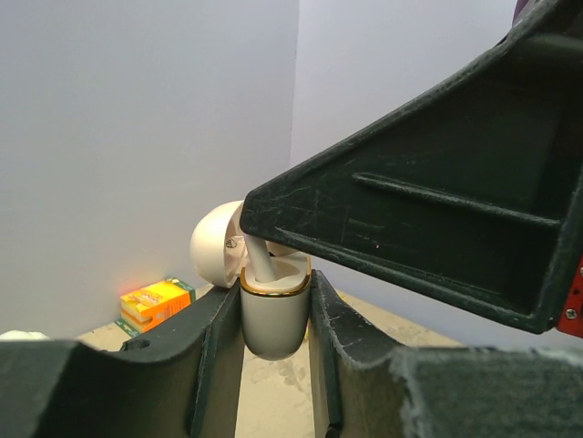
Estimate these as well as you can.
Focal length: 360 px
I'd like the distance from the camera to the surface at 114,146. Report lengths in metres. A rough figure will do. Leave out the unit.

0.58

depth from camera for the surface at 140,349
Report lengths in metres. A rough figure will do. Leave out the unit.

0.07

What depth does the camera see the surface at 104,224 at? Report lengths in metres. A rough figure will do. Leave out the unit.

0.60

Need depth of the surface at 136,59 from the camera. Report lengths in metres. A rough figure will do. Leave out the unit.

0.57

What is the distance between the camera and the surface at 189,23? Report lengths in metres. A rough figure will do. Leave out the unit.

0.63

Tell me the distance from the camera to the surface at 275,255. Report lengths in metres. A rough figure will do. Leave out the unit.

0.12

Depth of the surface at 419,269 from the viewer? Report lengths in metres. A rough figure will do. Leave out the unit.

0.09

